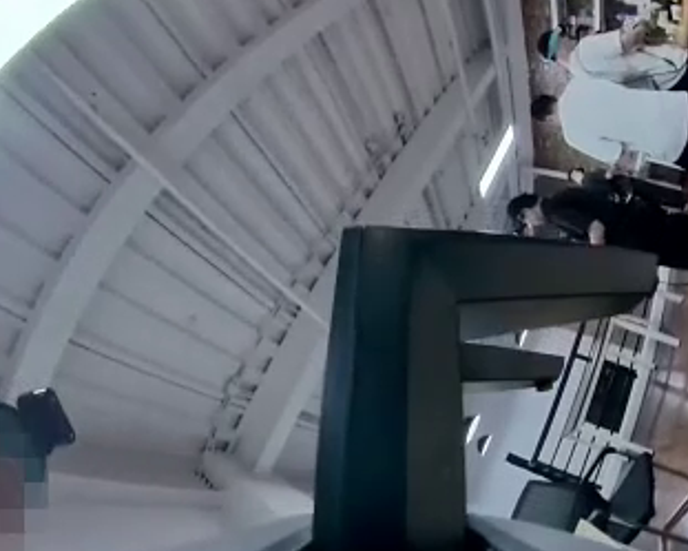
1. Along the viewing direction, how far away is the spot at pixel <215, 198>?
The camera is 195 centimeters from the spot at pixel <215, 198>.
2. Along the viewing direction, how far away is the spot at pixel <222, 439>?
The camera is 221 centimeters from the spot at pixel <222, 439>.
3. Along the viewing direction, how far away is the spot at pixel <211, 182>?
The camera is 192 centimeters from the spot at pixel <211, 182>.
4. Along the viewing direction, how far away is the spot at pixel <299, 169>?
The camera is 238 centimeters from the spot at pixel <299, 169>.
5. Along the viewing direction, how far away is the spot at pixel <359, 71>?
The camera is 258 centimeters from the spot at pixel <359, 71>.
